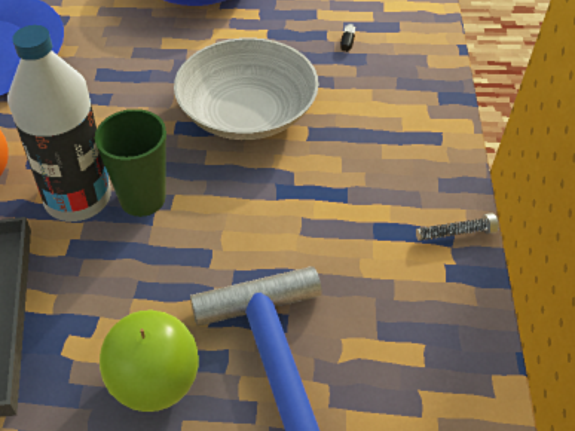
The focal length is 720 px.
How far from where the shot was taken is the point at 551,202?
1.147 m

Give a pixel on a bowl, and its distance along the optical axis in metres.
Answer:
(245, 88), 0.812 metres

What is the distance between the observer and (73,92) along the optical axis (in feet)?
1.939

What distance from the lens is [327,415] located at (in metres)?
0.580

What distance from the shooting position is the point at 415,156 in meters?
0.758

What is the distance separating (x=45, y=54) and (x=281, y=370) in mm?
315

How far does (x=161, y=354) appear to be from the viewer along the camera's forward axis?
1.741 feet

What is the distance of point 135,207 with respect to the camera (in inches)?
26.89

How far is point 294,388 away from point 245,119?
32.3 centimetres

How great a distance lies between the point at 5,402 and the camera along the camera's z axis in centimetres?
55.0

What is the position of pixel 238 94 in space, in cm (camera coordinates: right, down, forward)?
(-5.6, -13.6, 80.6)

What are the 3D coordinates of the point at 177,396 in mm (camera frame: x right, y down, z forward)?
(-84, 136, 545)

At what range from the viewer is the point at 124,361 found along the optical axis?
0.527 m
